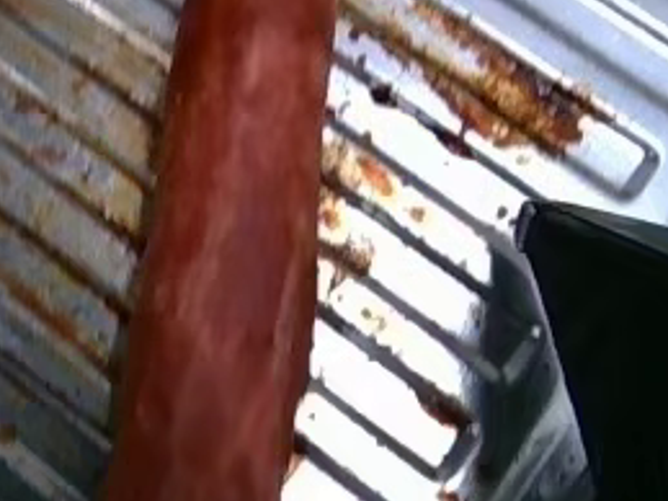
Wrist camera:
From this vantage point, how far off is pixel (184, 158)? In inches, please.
Maybe 4.2 in.

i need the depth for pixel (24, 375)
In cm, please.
Estimated at 10.9 cm.

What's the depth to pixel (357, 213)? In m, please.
About 0.121 m from the camera.

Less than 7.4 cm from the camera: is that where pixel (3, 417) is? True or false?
false

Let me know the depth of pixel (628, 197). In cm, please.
12.8 cm or so.

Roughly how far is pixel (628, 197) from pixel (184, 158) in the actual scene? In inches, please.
About 2.1 in, straight-line.

